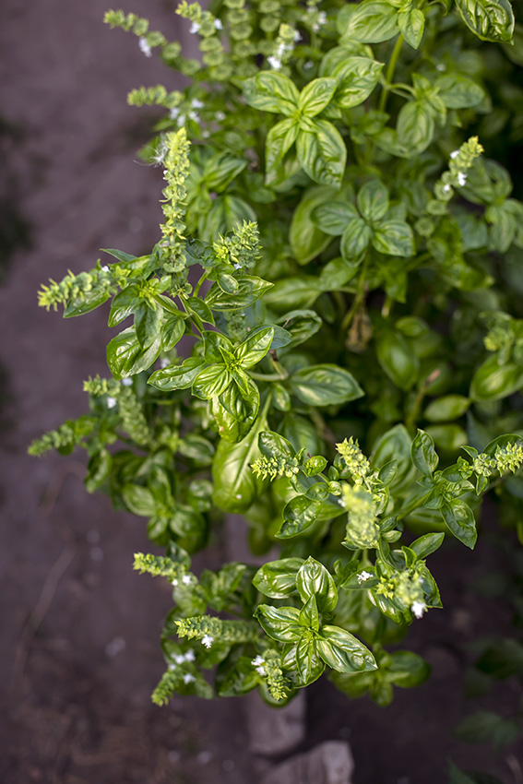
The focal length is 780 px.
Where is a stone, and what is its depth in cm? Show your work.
Pixel: (275, 724)
Edge pixels: (248, 727), (304, 721)
Size in the image = √((304 − 248)² + (727 − 721)²) = 56 px
Actual size ≈ 4.8 cm
Distance = focal length × actual size ÷ size in the image = 780 × 4.8 ÷ 56 = 66.9 cm
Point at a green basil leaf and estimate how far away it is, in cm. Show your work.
Pixel: (238, 471)
Edge pixels: (228, 511), (259, 416)
Size in the image = √((259 − 228)² + (511 − 416)²) = 100 px
Actual size ≈ 5.5 cm
Distance = focal length × actual size ÷ size in the image = 780 × 5.5 ÷ 100 = 42.9 cm
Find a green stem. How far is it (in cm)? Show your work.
Pixel: (390, 72)
Edge pixels: (380, 111), (400, 34)
Size in the image = √((400 − 380)² + (111 − 34)²) = 80 px
Actual size ≈ 4.5 cm
Distance = focal length × actual size ÷ size in the image = 780 × 4.5 ÷ 80 = 43.9 cm
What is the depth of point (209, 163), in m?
0.44
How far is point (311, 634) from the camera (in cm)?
37.6
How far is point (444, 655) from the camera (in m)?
0.66
